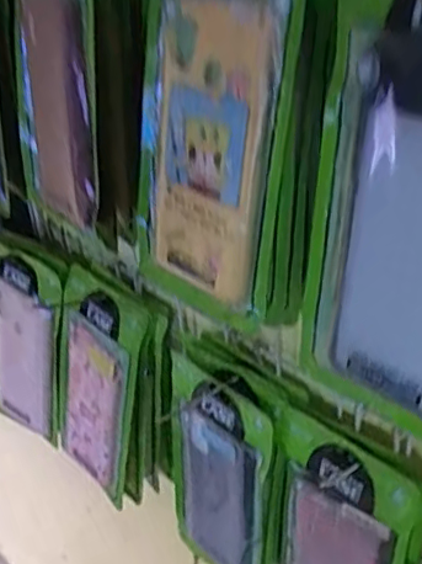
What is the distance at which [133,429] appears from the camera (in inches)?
24.73

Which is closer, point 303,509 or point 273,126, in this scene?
point 273,126

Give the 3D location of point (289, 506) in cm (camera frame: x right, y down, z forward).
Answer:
(5.7, 16.4, 50.7)

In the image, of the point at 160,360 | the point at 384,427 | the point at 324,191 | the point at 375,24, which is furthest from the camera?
the point at 160,360

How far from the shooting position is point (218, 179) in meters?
0.386

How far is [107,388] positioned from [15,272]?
0.142 m

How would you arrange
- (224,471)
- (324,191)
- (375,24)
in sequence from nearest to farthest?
(375,24), (324,191), (224,471)

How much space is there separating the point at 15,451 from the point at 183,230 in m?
1.261

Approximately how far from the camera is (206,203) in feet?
1.292

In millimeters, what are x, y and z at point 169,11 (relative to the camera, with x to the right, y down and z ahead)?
(-22, -143, 402)

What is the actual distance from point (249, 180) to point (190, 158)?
40mm

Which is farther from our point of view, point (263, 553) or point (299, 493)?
point (263, 553)

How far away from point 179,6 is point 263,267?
0.472ft

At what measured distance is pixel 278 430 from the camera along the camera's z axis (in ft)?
1.580

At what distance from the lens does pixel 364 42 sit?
307mm

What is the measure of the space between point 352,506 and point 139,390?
0.231m

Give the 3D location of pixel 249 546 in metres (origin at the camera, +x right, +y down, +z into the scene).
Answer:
(0.030, 0.214, 0.562)

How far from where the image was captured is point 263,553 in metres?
0.559

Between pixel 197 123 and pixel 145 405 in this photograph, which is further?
pixel 145 405

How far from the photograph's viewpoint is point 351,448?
436 millimetres

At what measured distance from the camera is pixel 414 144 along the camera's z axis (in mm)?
296

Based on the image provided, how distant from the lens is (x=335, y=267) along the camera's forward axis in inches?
13.81

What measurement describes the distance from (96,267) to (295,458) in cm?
26.4
